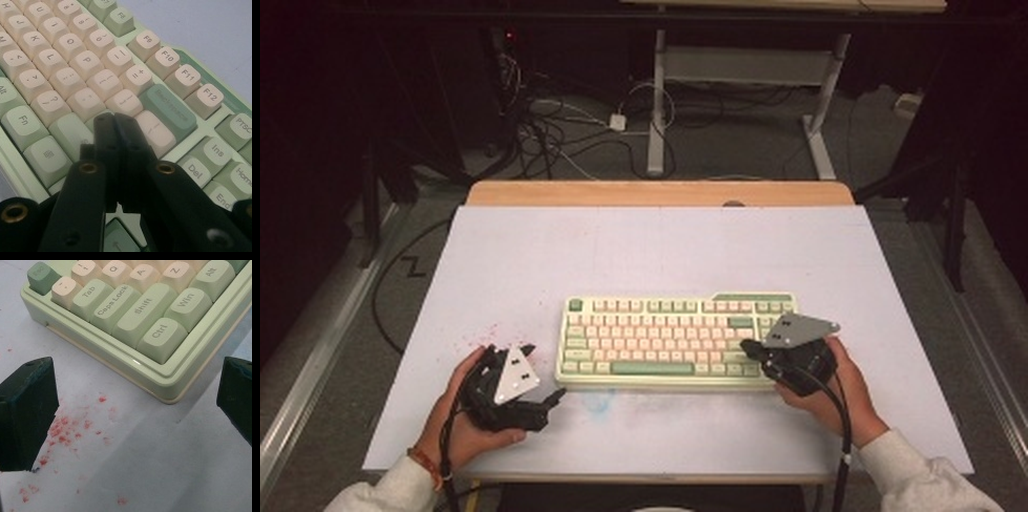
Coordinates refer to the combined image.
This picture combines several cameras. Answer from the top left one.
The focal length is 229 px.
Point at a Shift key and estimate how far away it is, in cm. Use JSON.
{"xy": [75, 134], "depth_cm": 12.1}
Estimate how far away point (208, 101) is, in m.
0.14
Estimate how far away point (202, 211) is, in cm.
5.4
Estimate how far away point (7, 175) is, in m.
0.12
